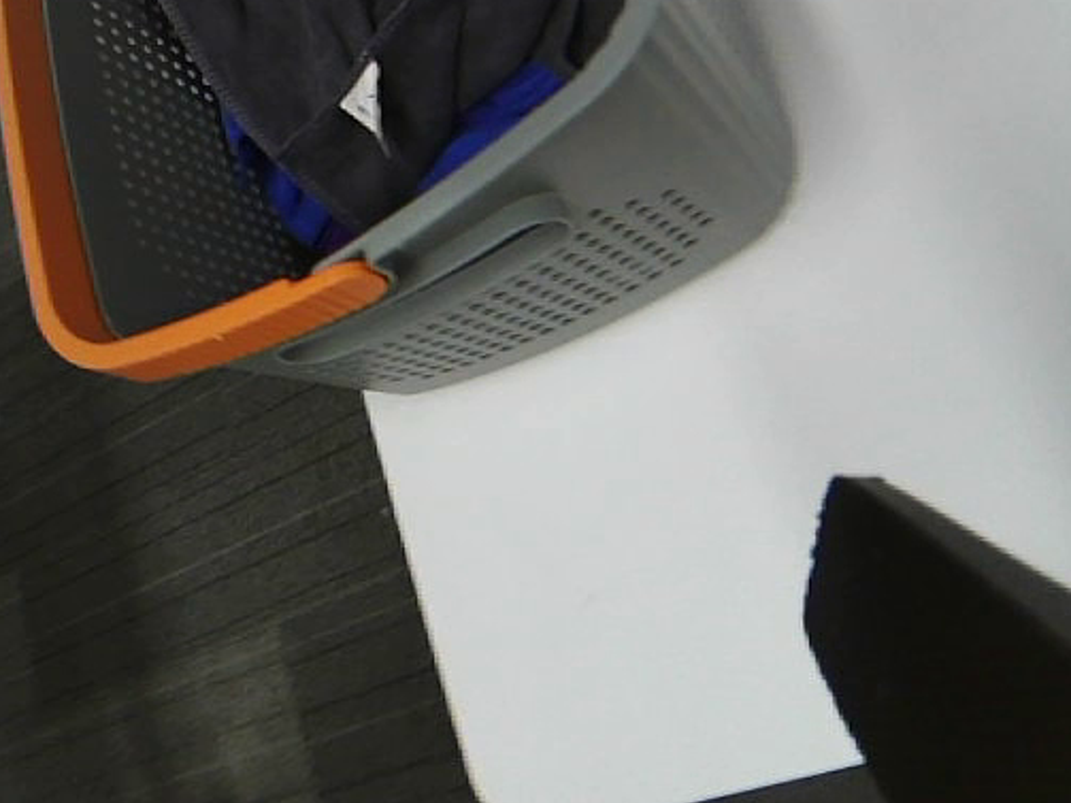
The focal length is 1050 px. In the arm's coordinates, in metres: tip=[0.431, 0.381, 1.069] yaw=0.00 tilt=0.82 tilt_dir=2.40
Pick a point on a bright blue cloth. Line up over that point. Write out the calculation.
Bright blue cloth: pixel (497, 113)
Going straight down, the gripper lands at: (950, 487)
Gap right in the picture ≈ -0.150 m
Gap up in the picture ≈ 0.151 m
Picture right, in the arm's axes = (cos(yaw), sin(yaw)) = (cos(0.00), sin(0.00)) = (1.000, 0.000)
Picture up, in the arm's axes = (-sin(yaw), cos(yaw)) = (0.000, 1.000)
Move = gap right × picture right + gap up × picture up = -0.150 × (1.000, 0.000) + 0.151 × (0.000, 1.000) = (-0.150, 0.151) m
Goal = tip + move = (0.431, 0.381) + (-0.150, 0.151) = (0.281, 0.532) m
Distance to move = √((-0.150)² + 0.151²) = 0.213 m
Lined up before moving (within 0.02 m)? 0.213 ≥ 0.02, so no
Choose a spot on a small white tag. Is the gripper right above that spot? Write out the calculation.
Small white tag: pixel (360, 103)
Going straight down, the gripper lands at: (950, 487)
Gap right in the picture ≈ -0.191 m
Gap up in the picture ≈ 0.152 m
Picture right, in the arm's axes = (cos(yaw), sin(yaw)) = (cos(0.00), sin(0.00)) = (1.000, 0.000)
Picture up, in the arm's axes = (-sin(yaw), cos(yaw)) = (0.000, 1.000)
Move = gap right × picture right + gap up × picture up = -0.191 × (1.000, 0.000) + 0.152 × (0.000, 1.000) = (-0.191, 0.152) m
Goal = tip + move = (0.431, 0.381) + (-0.191, 0.152) = (0.240, 0.533) m
Distance to move = √((-0.191)² + 0.152²) = 0.244 m
Lined up (within 0.02 m)? 0.244 ≥ 0.02, so no
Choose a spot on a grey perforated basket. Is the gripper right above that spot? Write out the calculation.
Grey perforated basket: pixel (652, 167)
Going straight down, the gripper lands at: (950, 487)
Gap right in the picture ≈ -0.059 m
Gap up in the picture ≈ 0.102 m
Picture right, in the arm's axes = (cos(yaw), sin(yaw)) = (cos(0.00), sin(0.00)) = (1.000, 0.000)
Picture up, in the arm's axes = (-sin(yaw), cos(yaw)) = (0.000, 1.000)
Move = gap right × picture right + gap up × picture up = -0.059 × (1.000, 0.000) + 0.102 × (0.000, 1.000) = (-0.059, 0.102) m
Goal = tip + move = (0.431, 0.381) + (-0.059, 0.102) = (0.372, 0.483) m
Distance to move = √((-0.059)² + 0.102²) = 0.118 m
Lined up (within 0.02 m)? 0.118 ≥ 0.02, so no
